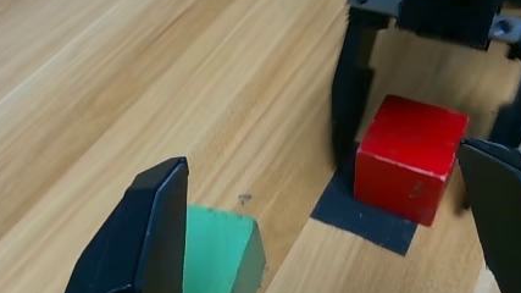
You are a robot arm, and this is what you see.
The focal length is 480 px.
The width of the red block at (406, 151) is 4.1cm.
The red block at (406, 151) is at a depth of 21.9cm.
